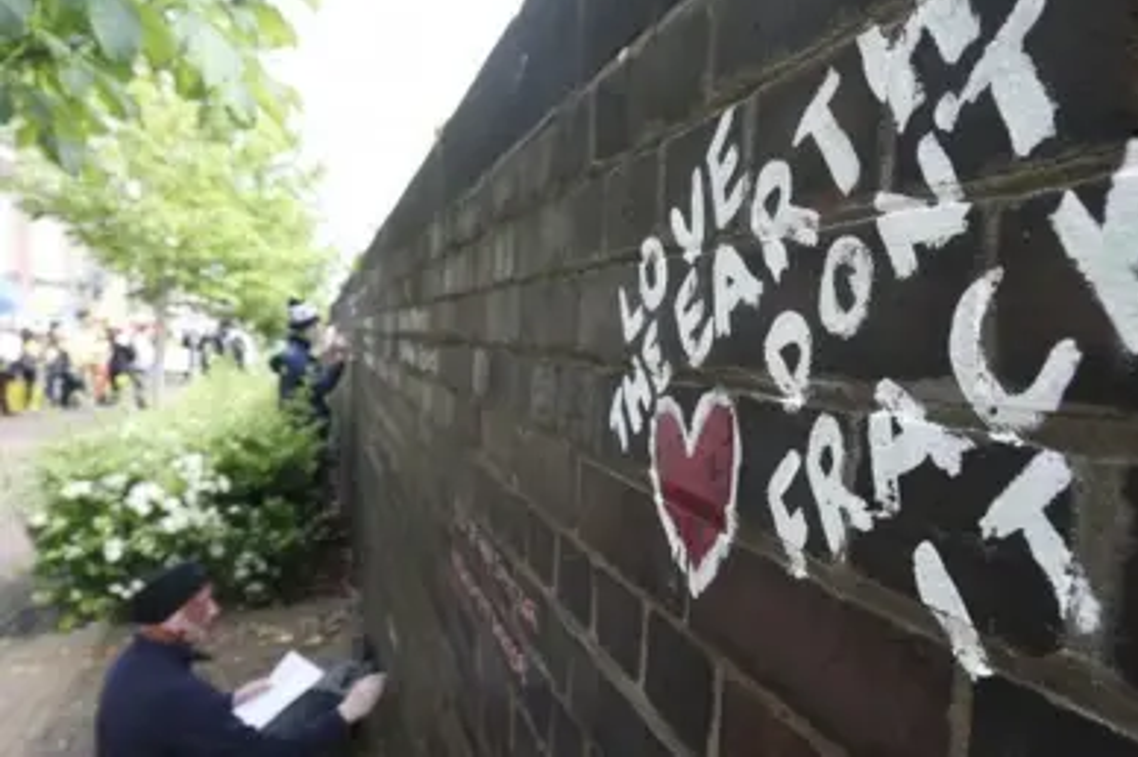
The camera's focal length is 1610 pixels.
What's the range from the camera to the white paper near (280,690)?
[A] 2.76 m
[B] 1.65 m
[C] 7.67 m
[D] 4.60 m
[D]
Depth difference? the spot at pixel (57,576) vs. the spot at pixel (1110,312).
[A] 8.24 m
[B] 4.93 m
[B]
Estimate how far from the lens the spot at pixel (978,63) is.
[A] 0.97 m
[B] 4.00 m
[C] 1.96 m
[C]
